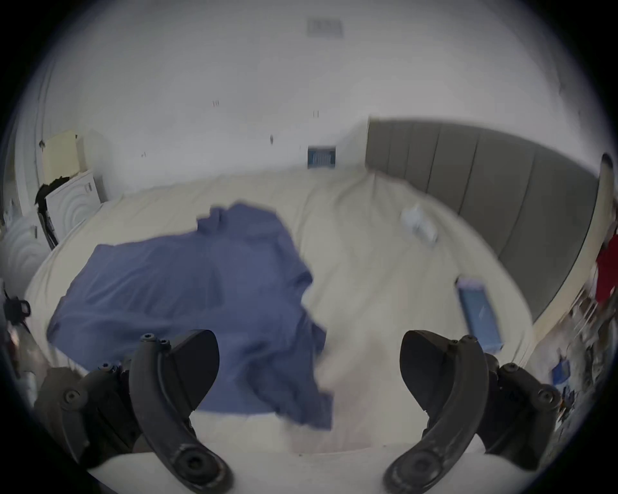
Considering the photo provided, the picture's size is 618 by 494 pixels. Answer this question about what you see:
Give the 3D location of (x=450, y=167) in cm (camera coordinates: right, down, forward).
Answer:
(39.4, -22.2, 37.9)

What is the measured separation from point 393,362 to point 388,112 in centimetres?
135.2

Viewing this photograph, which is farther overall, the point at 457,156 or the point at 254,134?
the point at 254,134

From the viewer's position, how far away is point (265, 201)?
650 mm

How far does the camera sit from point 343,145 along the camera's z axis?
1.050 meters

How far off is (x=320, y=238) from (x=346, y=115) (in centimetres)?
97.8

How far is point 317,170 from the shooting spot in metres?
1.073

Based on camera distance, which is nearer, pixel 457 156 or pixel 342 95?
pixel 457 156

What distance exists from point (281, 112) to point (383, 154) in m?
0.650

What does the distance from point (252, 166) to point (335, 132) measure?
57.3 centimetres

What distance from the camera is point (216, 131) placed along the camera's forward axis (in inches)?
35.53

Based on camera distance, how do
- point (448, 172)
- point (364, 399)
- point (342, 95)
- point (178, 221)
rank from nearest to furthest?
point (364, 399), point (448, 172), point (178, 221), point (342, 95)

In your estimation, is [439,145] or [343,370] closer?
[343,370]

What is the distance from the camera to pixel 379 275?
13.19 inches

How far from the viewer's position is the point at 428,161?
1.540ft

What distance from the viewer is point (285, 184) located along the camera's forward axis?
0.849 metres

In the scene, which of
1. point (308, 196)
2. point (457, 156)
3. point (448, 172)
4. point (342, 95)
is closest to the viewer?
point (457, 156)

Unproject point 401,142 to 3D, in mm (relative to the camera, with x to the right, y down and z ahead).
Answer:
(380, -428, 609)

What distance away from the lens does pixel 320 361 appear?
0.201 metres

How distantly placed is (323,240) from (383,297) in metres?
0.198

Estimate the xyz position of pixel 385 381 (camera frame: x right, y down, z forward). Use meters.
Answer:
(0.096, 0.169, 0.177)

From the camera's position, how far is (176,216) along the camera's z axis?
1.785 feet

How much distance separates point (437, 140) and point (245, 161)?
1.041 m
